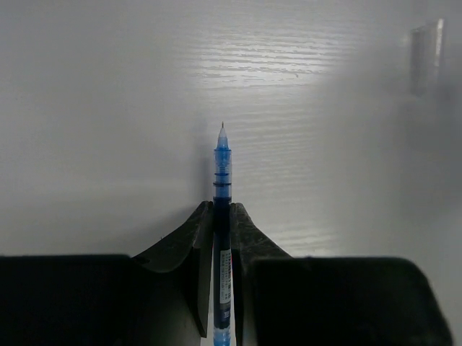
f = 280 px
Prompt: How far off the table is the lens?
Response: It's 0.168 metres up.

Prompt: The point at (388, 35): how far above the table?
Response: Its height is 0.000 metres.

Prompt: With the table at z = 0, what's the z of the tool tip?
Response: The tips are 0.022 metres up.

